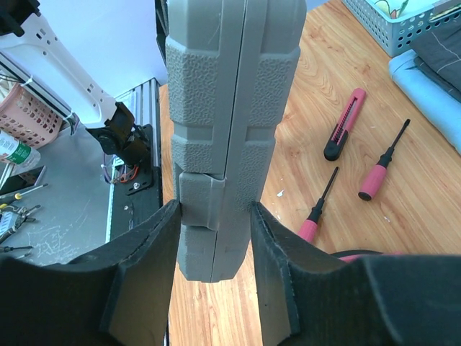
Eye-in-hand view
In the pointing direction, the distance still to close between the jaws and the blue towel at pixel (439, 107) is 25 centimeters.
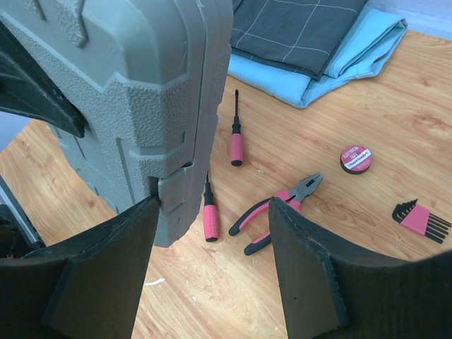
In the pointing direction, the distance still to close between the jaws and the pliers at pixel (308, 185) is 16 centimeters.
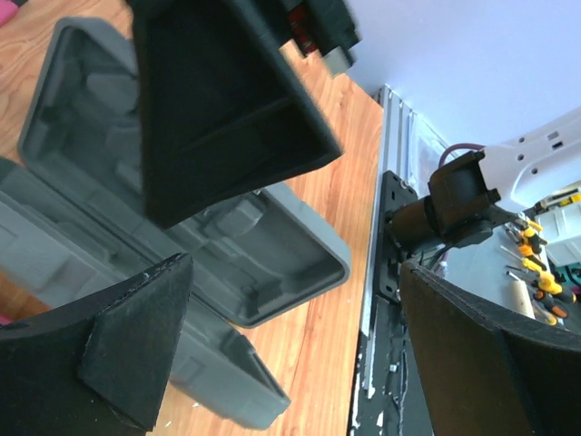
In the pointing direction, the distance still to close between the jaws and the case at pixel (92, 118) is 9 centimeters.
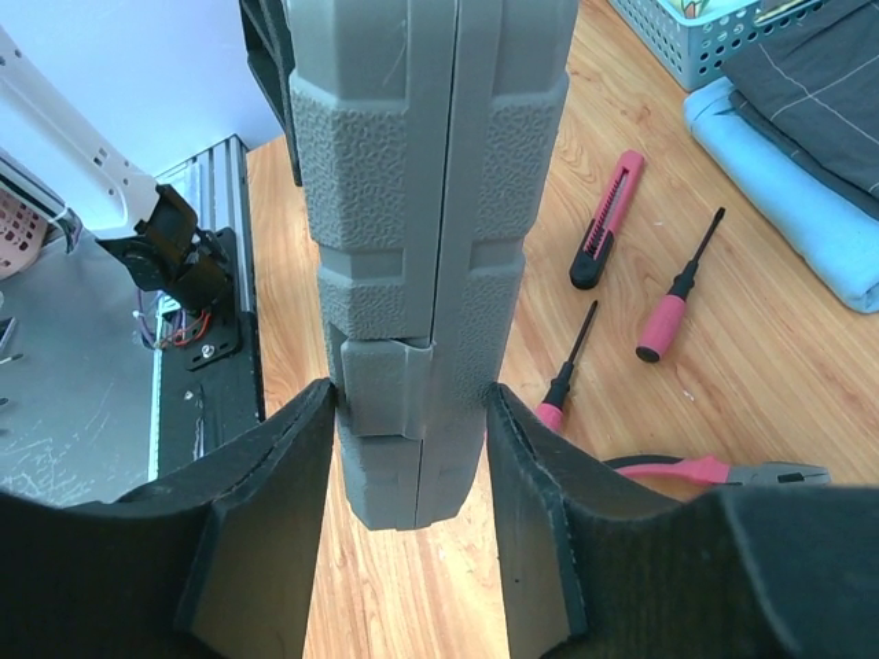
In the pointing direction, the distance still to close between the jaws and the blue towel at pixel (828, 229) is 22 centimeters.
